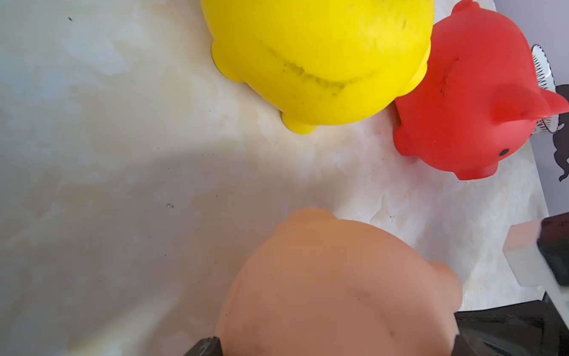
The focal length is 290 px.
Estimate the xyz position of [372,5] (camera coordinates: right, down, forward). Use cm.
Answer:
(3.4, -6.0, 10.6)

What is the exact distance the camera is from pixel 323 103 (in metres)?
0.134

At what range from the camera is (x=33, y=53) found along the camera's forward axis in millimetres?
135

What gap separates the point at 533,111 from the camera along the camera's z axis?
15.9 centimetres

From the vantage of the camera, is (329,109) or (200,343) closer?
(200,343)

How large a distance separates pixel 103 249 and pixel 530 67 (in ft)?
0.891

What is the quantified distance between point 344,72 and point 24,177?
13.0 centimetres

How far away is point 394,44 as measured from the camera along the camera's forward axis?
115 millimetres

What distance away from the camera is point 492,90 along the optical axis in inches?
6.83

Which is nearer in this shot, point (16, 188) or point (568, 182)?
point (16, 188)

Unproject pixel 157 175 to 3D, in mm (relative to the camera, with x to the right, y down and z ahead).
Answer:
(-59, -1, 149)

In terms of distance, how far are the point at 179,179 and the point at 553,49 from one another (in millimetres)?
631

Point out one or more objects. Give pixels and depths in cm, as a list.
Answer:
- red piggy bank (465, 104): 18.2 cm
- yellow piggy bank (315, 34): 11.2 cm

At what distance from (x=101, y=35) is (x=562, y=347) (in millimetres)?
313

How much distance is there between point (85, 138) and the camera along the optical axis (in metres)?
0.138

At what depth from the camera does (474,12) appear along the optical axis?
0.193 metres

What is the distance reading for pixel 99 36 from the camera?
0.148 meters

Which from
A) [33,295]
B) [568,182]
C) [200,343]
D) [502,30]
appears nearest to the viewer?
[200,343]
